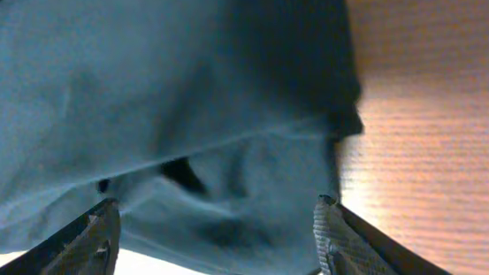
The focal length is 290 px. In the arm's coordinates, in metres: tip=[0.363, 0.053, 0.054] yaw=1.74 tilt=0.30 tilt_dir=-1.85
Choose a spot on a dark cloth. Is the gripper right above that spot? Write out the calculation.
Dark cloth: pixel (199, 133)
Going straight down, the gripper lands at: (245, 149)
Offset right in the picture ≈ -0.024 m
Offset up in the picture ≈ 0.006 m
Picture right, in the arm's axes = (cos(yaw), sin(yaw)) = (cos(1.74), sin(1.74)) = (-0.168, 0.986)
Picture up, in the arm's axes = (-sin(yaw), cos(yaw)) = (-0.986, -0.168)
Move = offset right × picture right + offset up × picture up = -0.024 × (-0.168, 0.986) + 0.006 × (-0.986, -0.168) = (-0.002, -0.025) m
New position = tip + move = (0.363, 0.053) + (-0.002, -0.025) = (0.361, 0.028) m
Distance to move = √((-0.002)² + (-0.025)²) = 0.025 m
Lined up (within 0.02 m)? 0.025 ≥ 0.02, so no
